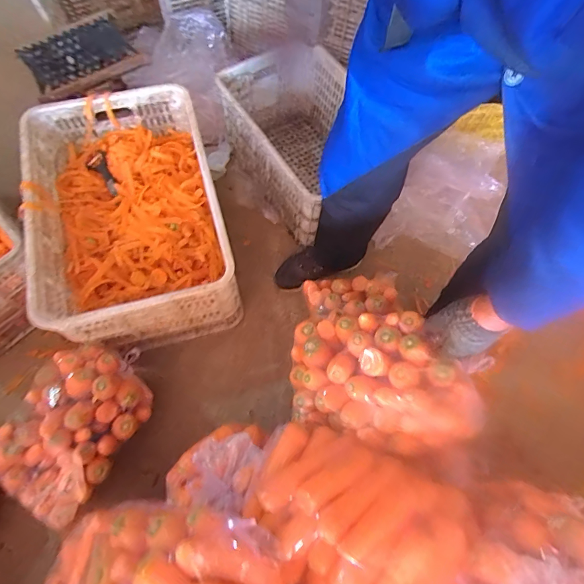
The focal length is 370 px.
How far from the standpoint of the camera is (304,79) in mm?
1222

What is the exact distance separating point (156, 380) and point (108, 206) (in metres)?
0.478

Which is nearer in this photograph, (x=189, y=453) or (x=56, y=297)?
(x=189, y=453)

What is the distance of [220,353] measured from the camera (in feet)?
3.422

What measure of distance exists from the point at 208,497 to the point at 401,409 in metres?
0.375

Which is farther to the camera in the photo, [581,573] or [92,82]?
[92,82]

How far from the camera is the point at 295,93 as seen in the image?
1.252 metres

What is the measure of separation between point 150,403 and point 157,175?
615mm

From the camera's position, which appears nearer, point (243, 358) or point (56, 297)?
point (56, 297)

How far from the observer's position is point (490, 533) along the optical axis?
559mm

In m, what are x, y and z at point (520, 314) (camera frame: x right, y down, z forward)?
(0.269, 0.026, 0.438)

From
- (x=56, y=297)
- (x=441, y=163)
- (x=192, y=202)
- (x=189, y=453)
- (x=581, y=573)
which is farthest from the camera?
(x=441, y=163)

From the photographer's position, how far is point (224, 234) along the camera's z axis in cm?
85.2

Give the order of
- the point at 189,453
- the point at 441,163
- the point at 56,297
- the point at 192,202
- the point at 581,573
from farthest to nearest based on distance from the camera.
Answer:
the point at 441,163 > the point at 192,202 > the point at 56,297 > the point at 189,453 > the point at 581,573

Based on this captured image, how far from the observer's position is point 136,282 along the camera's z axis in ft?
3.120

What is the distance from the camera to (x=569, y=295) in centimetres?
38.4

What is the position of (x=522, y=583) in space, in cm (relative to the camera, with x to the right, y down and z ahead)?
(30.8, 39.0, 49.9)

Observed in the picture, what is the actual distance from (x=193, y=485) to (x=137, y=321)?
0.380 meters

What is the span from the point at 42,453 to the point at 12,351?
1.371ft

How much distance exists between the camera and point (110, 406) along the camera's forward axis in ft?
2.702

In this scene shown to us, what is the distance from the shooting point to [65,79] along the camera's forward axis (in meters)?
1.055

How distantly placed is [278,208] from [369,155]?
586 millimetres

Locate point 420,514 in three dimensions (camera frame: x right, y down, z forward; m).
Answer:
(0.192, 0.332, 0.557)
